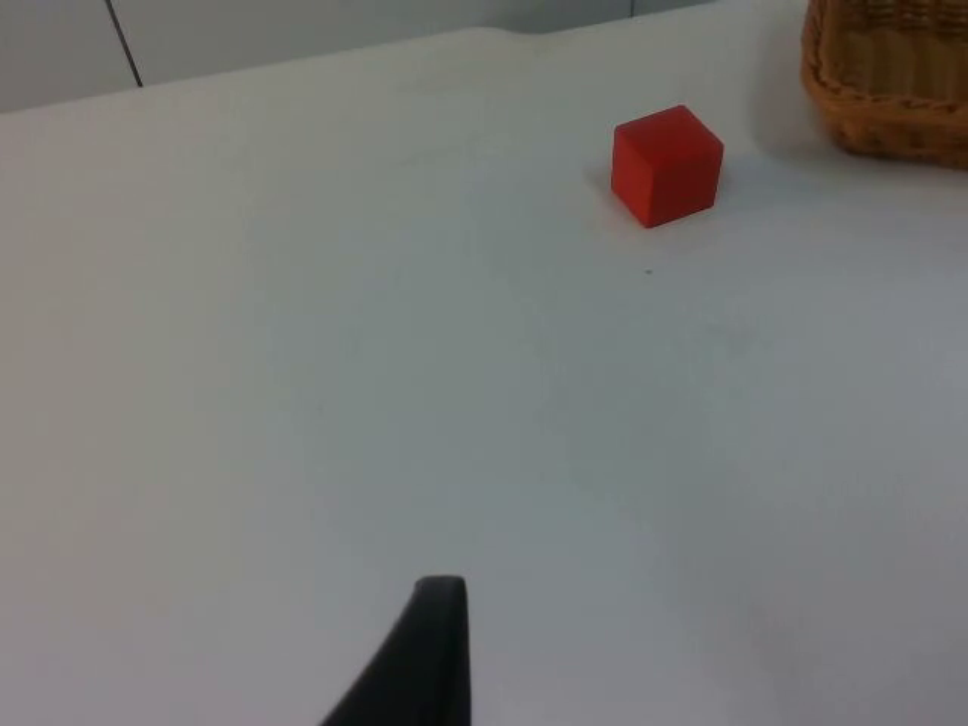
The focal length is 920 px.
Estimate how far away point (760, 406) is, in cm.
48.6
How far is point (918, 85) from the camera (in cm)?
64.1
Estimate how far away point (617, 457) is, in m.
0.467
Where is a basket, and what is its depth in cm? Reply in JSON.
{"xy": [885, 61], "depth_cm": 66.1}
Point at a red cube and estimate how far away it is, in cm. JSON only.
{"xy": [667, 158], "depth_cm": 54.8}
